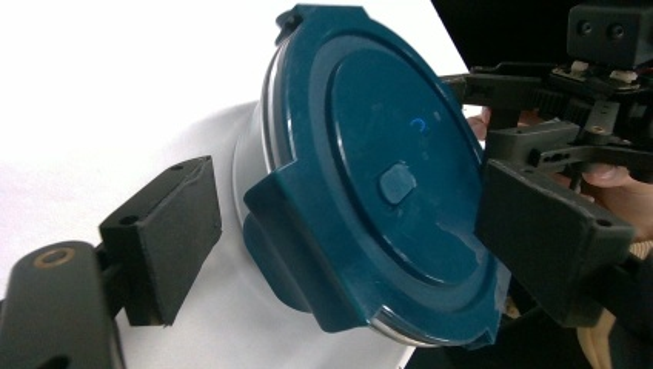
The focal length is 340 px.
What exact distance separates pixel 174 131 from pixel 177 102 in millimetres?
16

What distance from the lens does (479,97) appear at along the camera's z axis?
22.0 centimetres

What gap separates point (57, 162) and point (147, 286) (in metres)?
0.08

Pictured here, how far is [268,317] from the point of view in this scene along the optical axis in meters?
0.15

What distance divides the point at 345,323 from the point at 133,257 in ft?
0.19

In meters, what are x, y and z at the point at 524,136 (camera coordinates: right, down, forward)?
(0.081, -0.020, 0.137)

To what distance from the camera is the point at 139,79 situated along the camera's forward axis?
146 mm

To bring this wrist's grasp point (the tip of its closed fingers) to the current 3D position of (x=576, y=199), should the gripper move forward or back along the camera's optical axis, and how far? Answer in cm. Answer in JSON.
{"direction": "back", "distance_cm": 3.5}

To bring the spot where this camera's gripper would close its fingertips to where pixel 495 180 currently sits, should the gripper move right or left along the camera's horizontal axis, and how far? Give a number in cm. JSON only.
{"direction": "right", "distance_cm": 4.2}

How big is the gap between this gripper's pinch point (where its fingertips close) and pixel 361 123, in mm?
24

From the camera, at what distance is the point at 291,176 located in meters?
0.09

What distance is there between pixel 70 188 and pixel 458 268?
0.474 feet

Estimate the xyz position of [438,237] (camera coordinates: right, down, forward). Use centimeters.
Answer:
(4.3, 2.0, 12.9)

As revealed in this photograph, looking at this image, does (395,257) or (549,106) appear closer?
(395,257)

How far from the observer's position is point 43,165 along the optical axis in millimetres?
112

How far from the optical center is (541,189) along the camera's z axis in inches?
3.06

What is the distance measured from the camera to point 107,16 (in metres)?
0.15

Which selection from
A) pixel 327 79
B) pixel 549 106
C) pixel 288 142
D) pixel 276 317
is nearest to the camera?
pixel 288 142

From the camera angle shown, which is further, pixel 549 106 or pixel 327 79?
pixel 549 106

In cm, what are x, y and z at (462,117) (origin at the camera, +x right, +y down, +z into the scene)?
(7.7, -3.8, 18.8)

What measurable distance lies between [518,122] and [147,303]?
0.765ft

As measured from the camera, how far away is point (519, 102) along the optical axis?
21.2 cm

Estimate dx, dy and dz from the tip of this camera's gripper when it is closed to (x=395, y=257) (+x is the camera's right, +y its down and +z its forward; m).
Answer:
(0.018, 0.028, 0.002)

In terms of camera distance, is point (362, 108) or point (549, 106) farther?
point (549, 106)

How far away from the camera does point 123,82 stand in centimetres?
14.1

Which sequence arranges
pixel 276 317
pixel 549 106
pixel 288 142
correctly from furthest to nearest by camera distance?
pixel 549 106 > pixel 276 317 > pixel 288 142

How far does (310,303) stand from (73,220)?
0.09 metres
